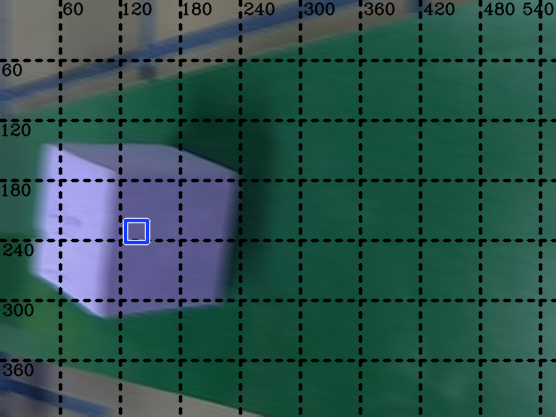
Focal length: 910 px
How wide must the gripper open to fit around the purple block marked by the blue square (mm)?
87 mm
